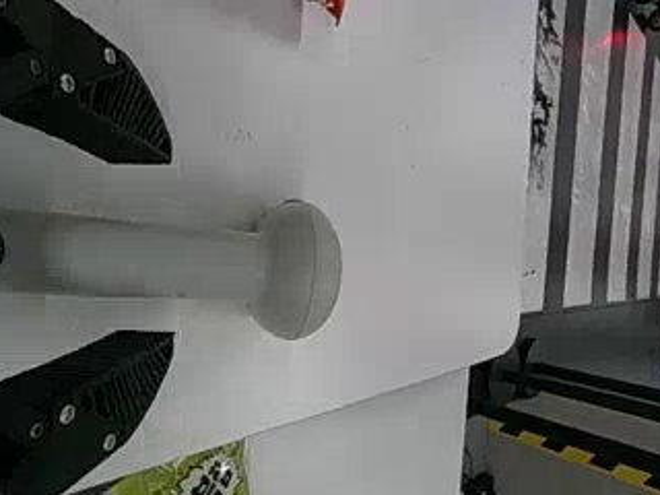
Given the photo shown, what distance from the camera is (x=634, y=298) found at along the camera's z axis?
13.246ft

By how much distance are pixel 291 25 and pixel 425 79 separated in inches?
5.59

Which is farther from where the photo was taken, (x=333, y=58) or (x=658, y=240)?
(x=658, y=240)

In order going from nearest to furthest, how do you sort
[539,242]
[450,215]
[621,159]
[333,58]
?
[333,58] → [450,215] → [539,242] → [621,159]

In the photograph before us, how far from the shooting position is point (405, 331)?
367 millimetres

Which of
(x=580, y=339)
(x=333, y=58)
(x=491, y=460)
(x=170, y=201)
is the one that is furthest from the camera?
(x=580, y=339)

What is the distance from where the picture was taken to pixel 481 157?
0.44m

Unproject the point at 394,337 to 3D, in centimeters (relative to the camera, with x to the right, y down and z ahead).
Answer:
(5.2, 7.2, 35.9)

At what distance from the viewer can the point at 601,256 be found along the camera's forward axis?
10.764 ft

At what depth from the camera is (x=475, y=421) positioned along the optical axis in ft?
6.84

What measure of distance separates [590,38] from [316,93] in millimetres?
3331

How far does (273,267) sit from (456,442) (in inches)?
16.39

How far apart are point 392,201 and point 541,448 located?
207.3cm

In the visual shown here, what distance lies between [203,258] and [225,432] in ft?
0.38

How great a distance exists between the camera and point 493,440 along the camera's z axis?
7.054ft

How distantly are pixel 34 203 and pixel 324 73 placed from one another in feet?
0.61

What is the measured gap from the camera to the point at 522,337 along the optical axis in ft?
7.84

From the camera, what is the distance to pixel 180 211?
226 millimetres

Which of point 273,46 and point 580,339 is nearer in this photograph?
point 273,46

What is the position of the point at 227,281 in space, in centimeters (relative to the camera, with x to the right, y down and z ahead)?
(-4.7, 1.6, 20.4)

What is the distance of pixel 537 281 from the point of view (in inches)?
97.49

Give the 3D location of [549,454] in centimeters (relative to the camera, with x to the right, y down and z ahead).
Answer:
(96.6, 91.5, 197.4)

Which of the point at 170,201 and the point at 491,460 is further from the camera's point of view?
the point at 491,460
